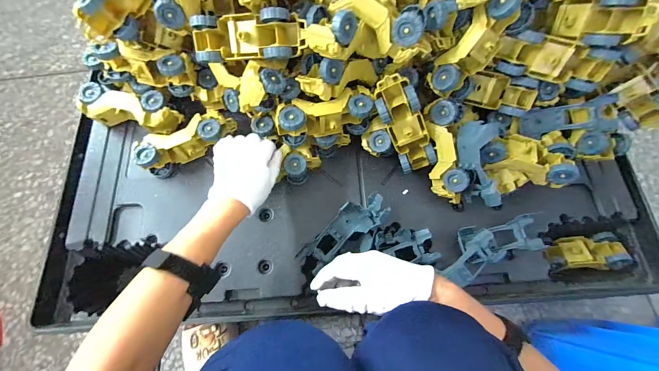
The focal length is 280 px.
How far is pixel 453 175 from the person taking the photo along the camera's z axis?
45.7 cm

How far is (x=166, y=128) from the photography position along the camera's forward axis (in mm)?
519

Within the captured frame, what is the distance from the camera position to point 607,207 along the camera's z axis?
0.49 meters

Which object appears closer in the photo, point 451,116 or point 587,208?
point 451,116

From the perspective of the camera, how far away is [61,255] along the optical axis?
479 millimetres

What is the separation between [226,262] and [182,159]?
0.21m

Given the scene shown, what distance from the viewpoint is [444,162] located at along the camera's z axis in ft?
1.51

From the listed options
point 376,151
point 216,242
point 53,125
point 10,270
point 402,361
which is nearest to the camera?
point 402,361

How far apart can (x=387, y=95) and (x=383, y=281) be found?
0.28 metres

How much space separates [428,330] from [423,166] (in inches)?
12.12

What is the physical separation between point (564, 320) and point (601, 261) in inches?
5.41

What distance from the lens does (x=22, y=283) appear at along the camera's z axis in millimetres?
579

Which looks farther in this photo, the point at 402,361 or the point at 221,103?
the point at 221,103

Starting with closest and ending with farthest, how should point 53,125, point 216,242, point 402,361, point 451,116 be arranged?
point 402,361 < point 216,242 < point 451,116 < point 53,125

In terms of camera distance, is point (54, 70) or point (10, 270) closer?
point (10, 270)

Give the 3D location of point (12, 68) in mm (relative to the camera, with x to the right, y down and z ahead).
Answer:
(-828, -307, 724)

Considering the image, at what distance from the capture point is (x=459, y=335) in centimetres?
25.0

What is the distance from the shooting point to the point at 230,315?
0.45 meters

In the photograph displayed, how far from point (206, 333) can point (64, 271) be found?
0.27 m

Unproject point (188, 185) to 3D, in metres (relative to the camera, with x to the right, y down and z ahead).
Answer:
(-0.258, 0.000, 0.506)

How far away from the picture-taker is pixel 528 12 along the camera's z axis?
0.38 meters

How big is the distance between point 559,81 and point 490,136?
0.15 m

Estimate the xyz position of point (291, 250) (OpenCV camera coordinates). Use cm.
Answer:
(-6.5, 11.2, 47.6)
